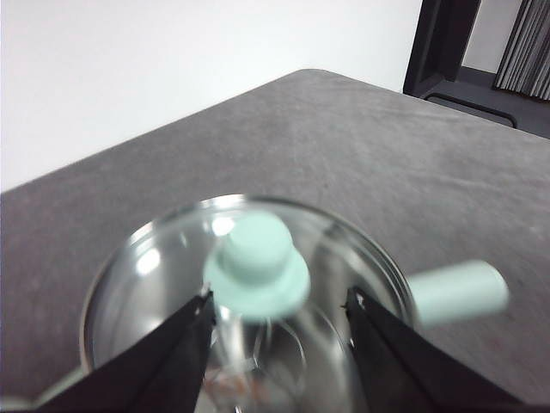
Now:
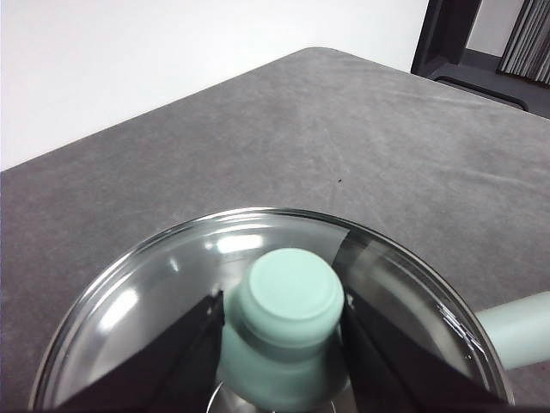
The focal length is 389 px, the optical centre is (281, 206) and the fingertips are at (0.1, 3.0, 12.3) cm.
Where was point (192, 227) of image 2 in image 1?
[195, 208]
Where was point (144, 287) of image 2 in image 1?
[162, 251]
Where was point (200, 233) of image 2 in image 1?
[202, 214]
